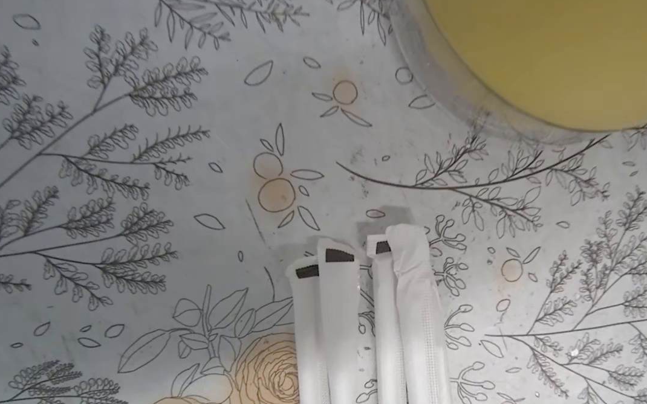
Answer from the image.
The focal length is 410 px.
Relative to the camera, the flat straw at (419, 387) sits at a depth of 15 cm.
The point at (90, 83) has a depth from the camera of 16 cm.
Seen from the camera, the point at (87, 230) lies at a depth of 16 cm.
